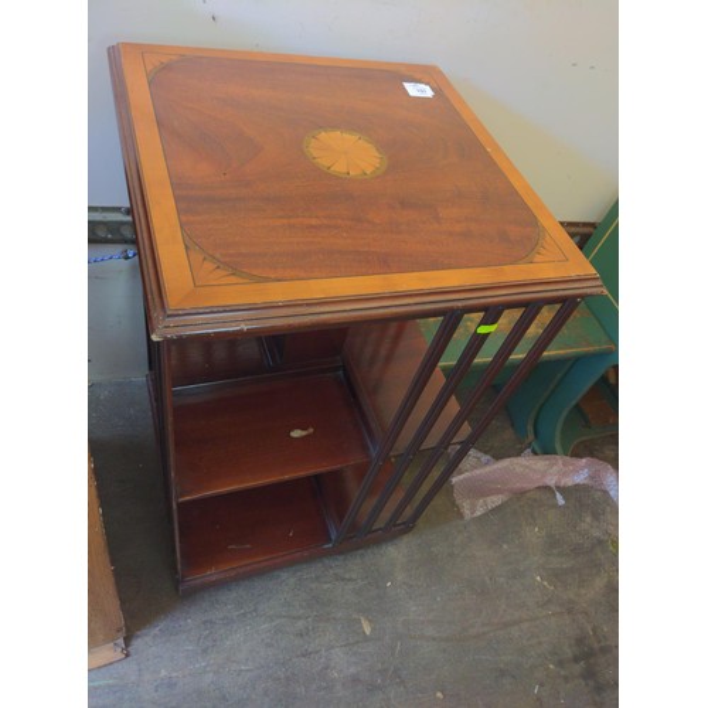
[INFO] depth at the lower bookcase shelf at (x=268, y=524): 1.38 m.
